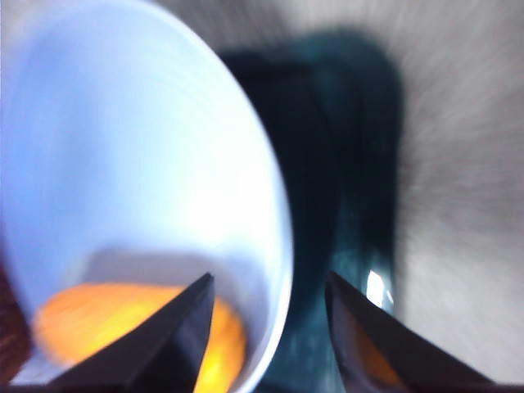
Q1. how far left or right do the fingers have to go to be in line with the plate at (x=148, y=164)
Give it in millimeters.
A1. Maybe 62 mm to the left.

Q2. How far is it, along the gripper's heading, from the fingertips to the plate at (x=148, y=164) in millimeters?
A2. 77 mm from the fingertips.

Q3. If I want the jaws centered on the plate at (x=148, y=164) vertically in the wrist view, how far up or down do I go in millimeters?
A3. It's 19 mm up.

